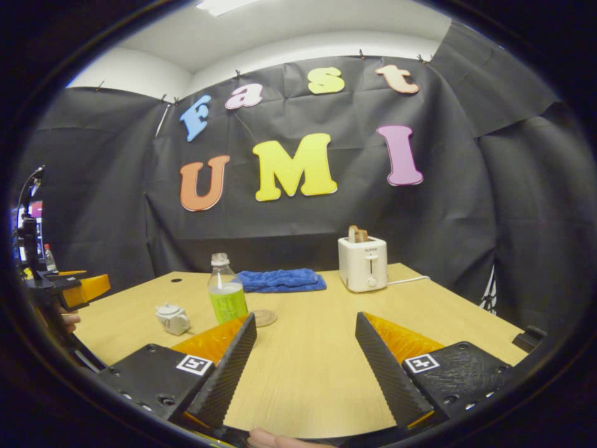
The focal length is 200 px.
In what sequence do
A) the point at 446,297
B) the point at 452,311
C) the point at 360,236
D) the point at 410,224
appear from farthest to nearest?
the point at 410,224 → the point at 360,236 → the point at 446,297 → the point at 452,311

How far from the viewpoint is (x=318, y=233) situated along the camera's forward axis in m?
0.807

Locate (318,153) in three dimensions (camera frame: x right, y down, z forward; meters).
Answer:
(0.086, -0.351, 0.821)

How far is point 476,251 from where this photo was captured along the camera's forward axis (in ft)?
1.975

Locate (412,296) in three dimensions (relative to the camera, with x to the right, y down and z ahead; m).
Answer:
(0.315, 0.227, 0.455)

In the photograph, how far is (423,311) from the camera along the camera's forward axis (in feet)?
1.180

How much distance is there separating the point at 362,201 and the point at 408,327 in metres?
0.567

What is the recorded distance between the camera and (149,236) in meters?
0.989

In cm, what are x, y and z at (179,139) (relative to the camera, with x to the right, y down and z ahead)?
(-77.9, -62.7, 101.8)

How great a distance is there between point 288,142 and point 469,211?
2.912 feet

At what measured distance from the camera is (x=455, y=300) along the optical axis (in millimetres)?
360

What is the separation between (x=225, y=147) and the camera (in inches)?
36.87

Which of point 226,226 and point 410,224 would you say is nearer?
point 410,224

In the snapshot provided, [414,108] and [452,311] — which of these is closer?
[452,311]

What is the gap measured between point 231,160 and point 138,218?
0.727 metres

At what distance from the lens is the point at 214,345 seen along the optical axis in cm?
9.0

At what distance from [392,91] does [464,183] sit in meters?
0.654

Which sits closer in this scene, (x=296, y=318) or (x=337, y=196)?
(x=296, y=318)

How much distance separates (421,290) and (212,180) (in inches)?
40.92

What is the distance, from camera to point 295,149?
2.798 feet

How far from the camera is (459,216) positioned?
63.6 centimetres

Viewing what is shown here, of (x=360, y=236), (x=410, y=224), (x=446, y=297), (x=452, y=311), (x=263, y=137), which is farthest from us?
(x=263, y=137)

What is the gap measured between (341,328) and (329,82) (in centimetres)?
124.3
